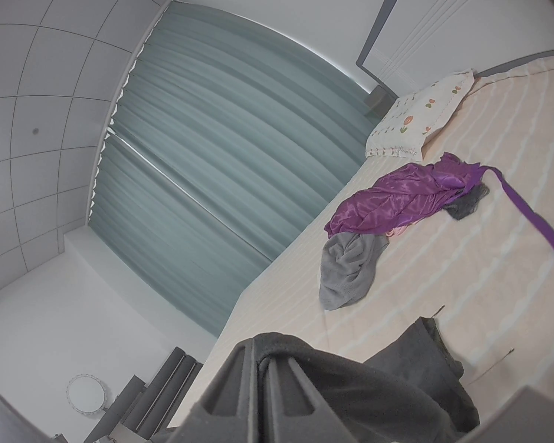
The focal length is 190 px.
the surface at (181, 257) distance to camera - 2.08 m
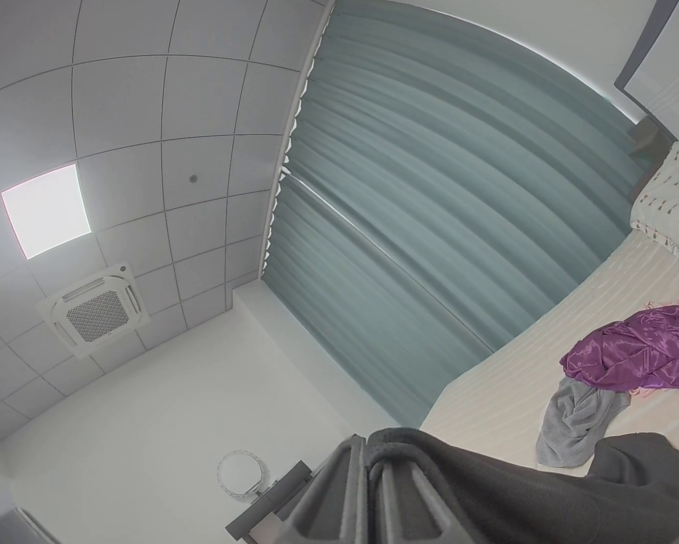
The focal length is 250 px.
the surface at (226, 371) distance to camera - 2.88 m
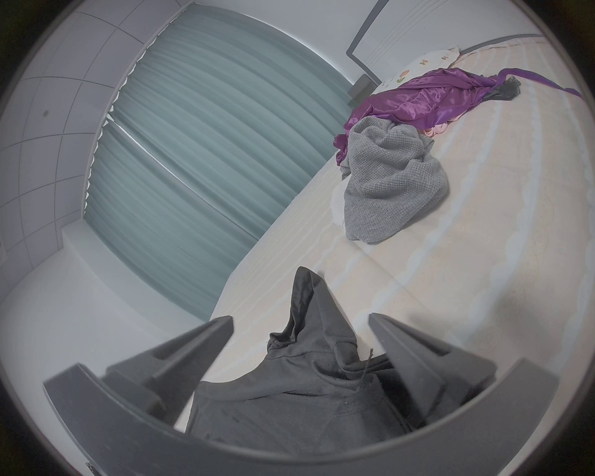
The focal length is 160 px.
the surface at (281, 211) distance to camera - 1.47 m
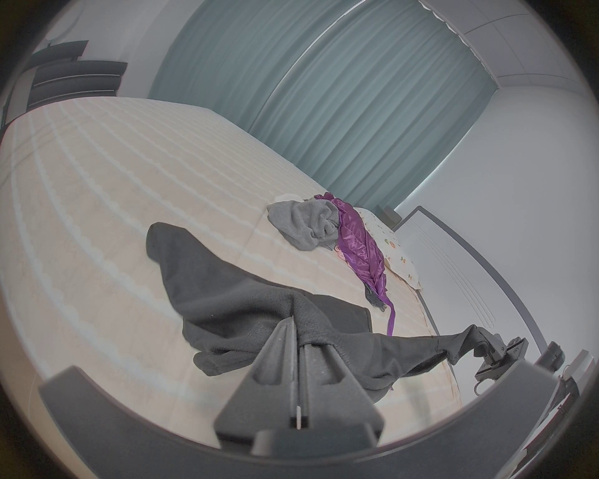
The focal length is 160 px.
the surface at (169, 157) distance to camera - 0.32 m
